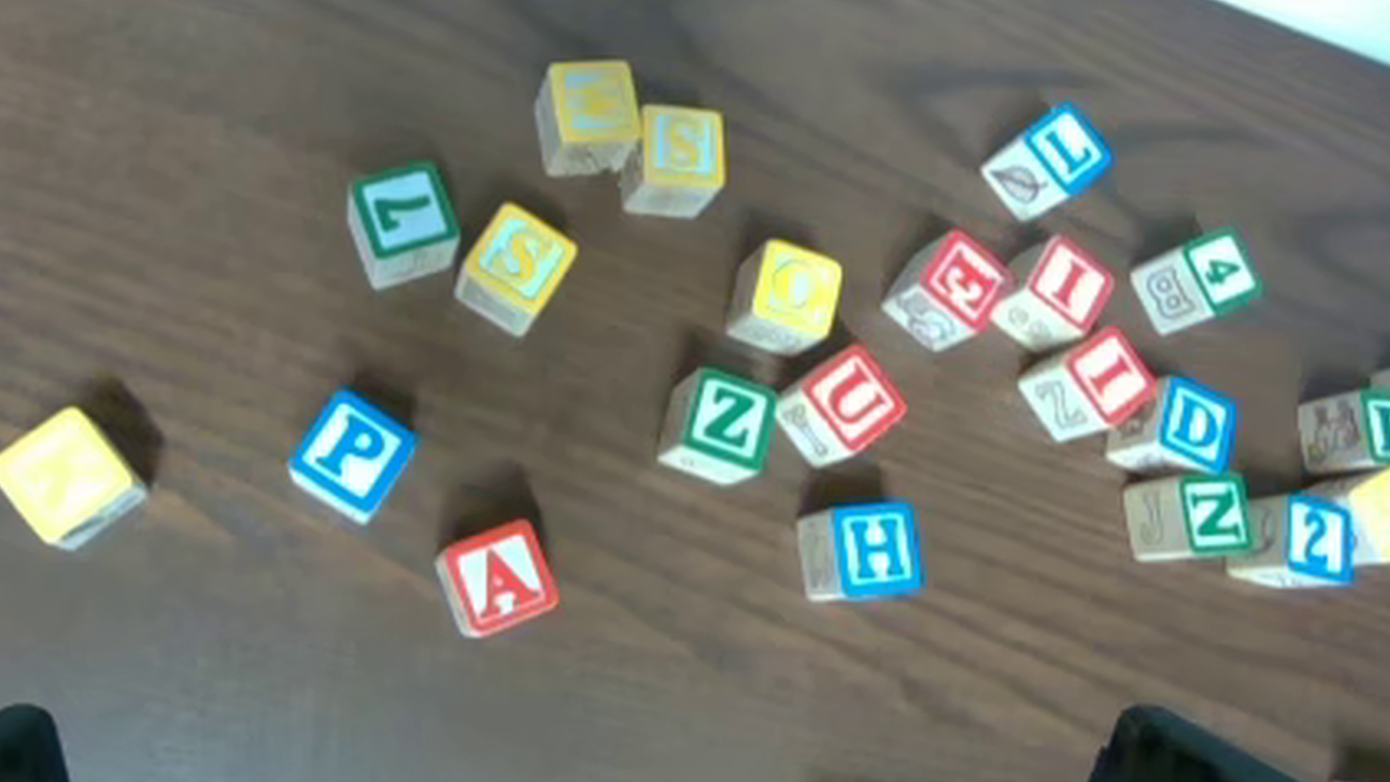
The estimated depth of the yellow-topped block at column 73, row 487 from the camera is 0.316 meters.
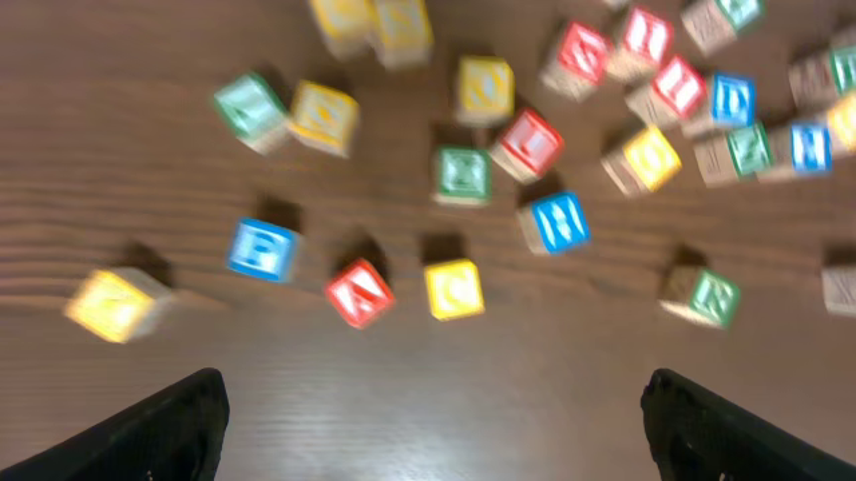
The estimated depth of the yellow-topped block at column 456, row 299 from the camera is 0.260 meters.
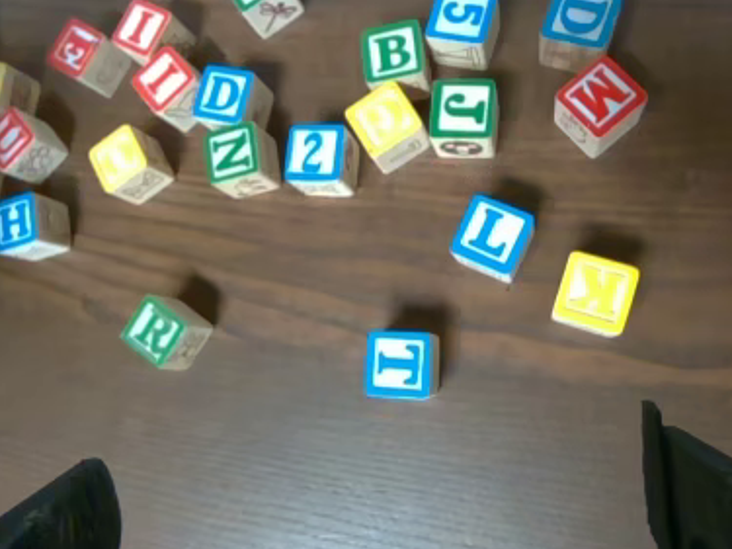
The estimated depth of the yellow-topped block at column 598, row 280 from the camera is 0.275 meters.
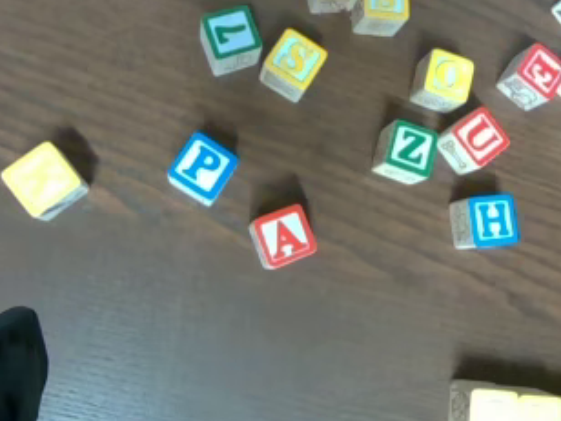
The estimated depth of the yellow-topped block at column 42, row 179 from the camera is 0.316 meters.
